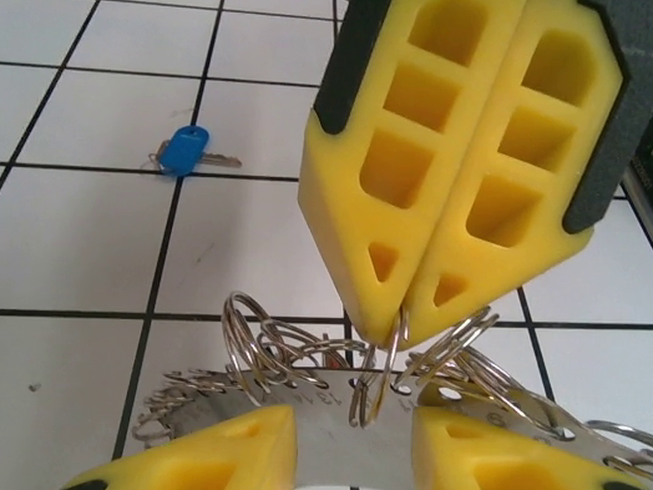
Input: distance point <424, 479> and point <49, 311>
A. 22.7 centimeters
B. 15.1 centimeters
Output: A
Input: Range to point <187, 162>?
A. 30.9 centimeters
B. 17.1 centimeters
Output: A
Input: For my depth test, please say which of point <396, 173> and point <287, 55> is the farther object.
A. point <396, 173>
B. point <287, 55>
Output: B
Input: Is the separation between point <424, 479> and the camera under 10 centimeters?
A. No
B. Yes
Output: B
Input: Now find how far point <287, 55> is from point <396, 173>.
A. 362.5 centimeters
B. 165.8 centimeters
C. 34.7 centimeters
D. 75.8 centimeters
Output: C
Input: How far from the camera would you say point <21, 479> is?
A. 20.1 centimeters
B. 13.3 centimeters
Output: A
